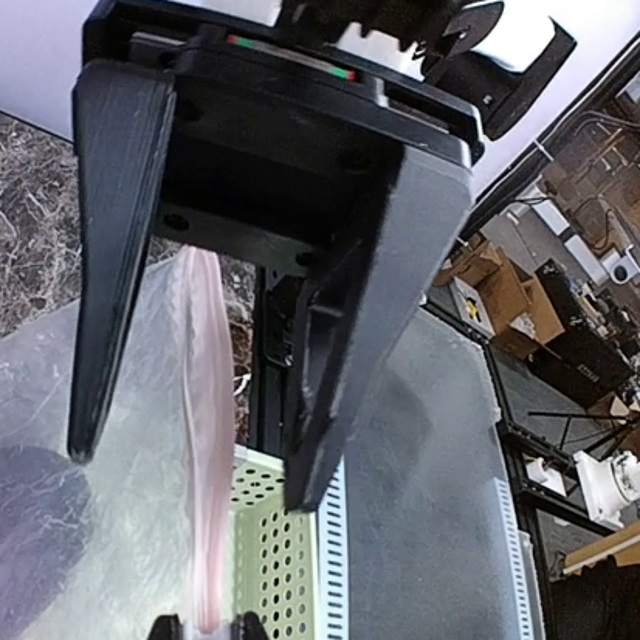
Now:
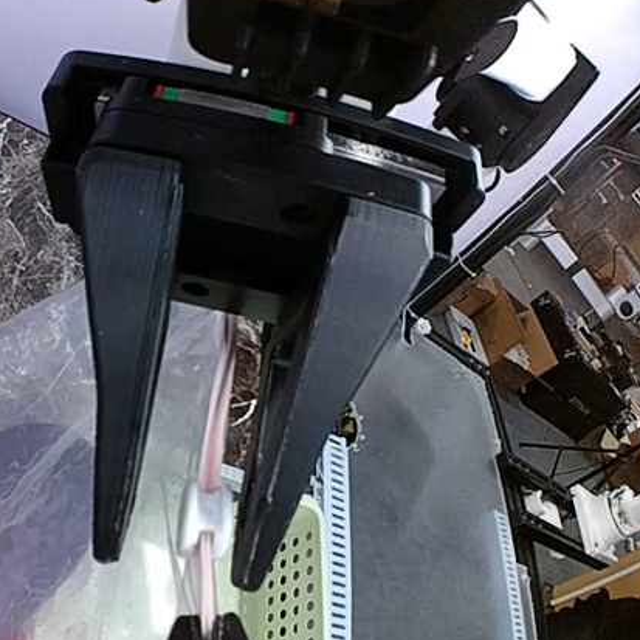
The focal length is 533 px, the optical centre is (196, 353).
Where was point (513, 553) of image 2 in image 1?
[515, 521]
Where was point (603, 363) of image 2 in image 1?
[610, 330]
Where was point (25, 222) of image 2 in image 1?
[16, 212]
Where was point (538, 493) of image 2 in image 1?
[540, 460]
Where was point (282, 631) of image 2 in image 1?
[276, 599]
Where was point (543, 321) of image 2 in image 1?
[548, 289]
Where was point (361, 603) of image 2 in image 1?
[358, 571]
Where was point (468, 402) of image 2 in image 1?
[466, 371]
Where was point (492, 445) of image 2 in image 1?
[491, 413]
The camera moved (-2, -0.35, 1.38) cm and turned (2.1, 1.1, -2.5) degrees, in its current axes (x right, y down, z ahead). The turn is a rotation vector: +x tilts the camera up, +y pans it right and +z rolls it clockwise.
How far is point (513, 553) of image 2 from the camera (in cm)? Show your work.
In image 1: (515, 521)
Lens distortion: too large to triangulate
Depth ≈ 67.9 cm
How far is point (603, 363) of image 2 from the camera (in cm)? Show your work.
In image 1: (610, 330)
Lens distortion: too large to triangulate
Depth ≈ 304.0 cm
